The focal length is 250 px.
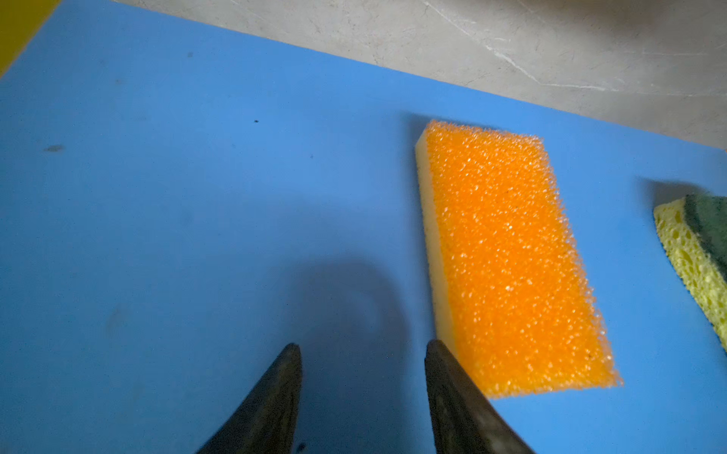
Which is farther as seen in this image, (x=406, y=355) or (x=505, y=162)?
(x=505, y=162)

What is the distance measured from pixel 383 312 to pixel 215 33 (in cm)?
17.2

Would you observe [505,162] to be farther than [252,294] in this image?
Yes

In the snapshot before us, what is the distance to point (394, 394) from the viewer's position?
0.102 meters

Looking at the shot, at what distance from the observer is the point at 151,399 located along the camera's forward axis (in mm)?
86

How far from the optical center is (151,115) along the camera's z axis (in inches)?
4.79

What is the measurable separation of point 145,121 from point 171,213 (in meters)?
0.047

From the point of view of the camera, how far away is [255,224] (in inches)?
4.48

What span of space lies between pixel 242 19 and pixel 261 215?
1.110 ft

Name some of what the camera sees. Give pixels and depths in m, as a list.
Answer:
- orange sponge (512, 255): 0.113 m

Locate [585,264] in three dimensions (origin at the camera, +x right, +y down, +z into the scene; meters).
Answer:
(0.127, 0.026, 0.145)

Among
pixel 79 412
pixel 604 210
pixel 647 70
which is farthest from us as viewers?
pixel 647 70

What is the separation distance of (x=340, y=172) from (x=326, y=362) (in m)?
0.082

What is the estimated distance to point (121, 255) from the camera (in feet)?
0.324

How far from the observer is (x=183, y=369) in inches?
3.56

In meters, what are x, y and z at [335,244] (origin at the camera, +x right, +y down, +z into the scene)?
(-0.013, 0.013, 0.118)

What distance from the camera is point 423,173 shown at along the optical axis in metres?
0.134

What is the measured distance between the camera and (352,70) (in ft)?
0.527
